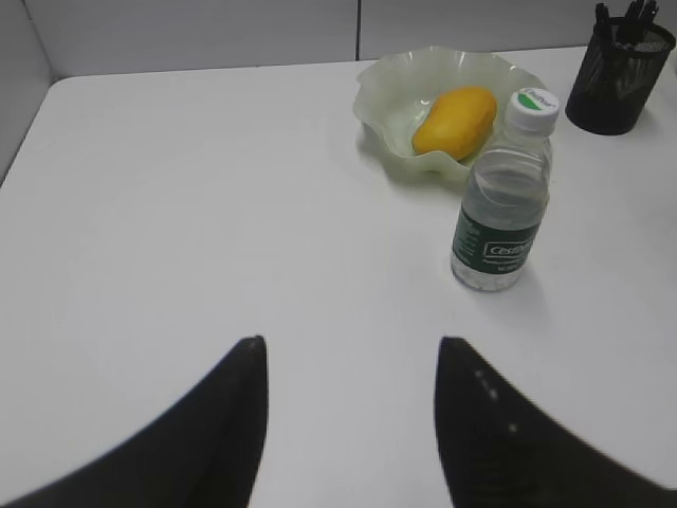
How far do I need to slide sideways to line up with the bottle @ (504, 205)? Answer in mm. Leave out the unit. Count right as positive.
+112
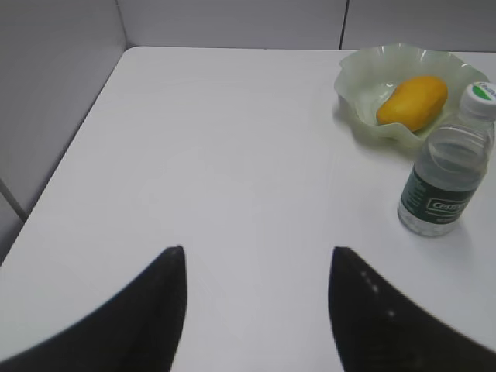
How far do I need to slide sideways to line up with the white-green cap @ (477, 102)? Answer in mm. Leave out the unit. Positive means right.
+177
